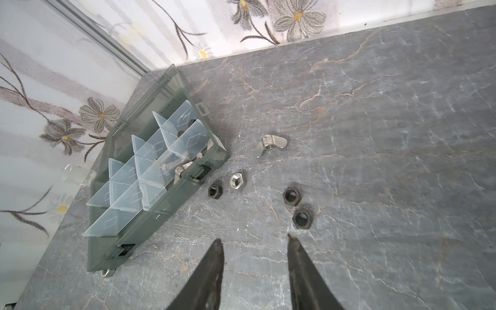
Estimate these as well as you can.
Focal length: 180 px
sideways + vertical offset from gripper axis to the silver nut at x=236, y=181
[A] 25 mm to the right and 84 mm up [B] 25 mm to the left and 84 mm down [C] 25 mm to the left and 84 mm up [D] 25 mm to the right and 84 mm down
[B] 25 mm to the left and 84 mm down

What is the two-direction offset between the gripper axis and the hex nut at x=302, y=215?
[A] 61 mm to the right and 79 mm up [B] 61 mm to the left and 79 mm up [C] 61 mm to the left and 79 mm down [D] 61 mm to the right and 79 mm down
[D] 61 mm to the right and 79 mm down

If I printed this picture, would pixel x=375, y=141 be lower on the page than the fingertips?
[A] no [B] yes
[A] no

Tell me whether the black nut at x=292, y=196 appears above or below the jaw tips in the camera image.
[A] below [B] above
[B] above

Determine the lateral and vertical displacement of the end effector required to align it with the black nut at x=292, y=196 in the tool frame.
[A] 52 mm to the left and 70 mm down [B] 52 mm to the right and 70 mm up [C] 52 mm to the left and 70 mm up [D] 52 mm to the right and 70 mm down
[D] 52 mm to the right and 70 mm down

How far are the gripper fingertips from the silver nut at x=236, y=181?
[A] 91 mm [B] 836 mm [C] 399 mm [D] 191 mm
[D] 191 mm

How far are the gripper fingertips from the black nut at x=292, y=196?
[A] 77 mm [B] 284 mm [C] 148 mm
[C] 148 mm

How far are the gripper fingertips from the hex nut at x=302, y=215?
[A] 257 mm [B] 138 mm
[B] 138 mm

